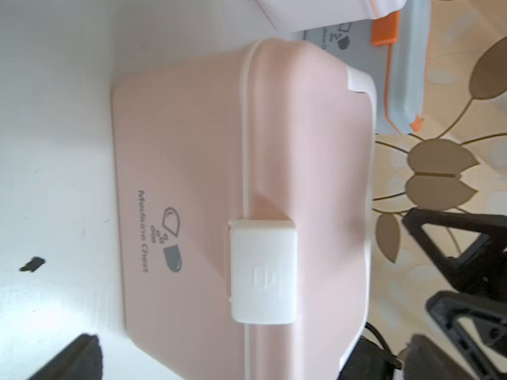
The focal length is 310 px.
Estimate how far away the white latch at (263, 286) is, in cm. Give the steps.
Physical size ≈ 4.6 cm
Opposite edges: (263, 220), (263, 324)
Size in pixels = 324 − 220 = 104 px
Depth = focal length × physical size ÷ size in pixels = 310 × 4.6 ÷ 104 = 13.7 cm
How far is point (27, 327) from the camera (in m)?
0.193
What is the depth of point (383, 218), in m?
0.751
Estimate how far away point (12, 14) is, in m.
0.176
